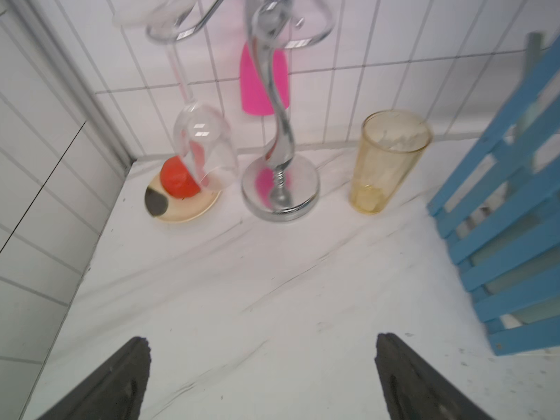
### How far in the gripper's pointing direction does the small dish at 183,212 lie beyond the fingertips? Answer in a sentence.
Measured along the approach axis, the fingertips are short of the small dish at 183,212 by 31.3cm.

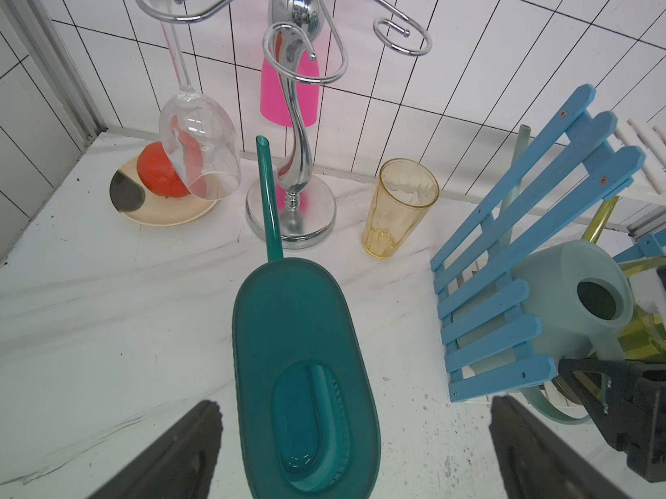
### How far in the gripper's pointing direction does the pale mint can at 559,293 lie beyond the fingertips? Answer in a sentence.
Measured along the approach axis, the fingertips are short of the pale mint can at 559,293 by 15.7cm.

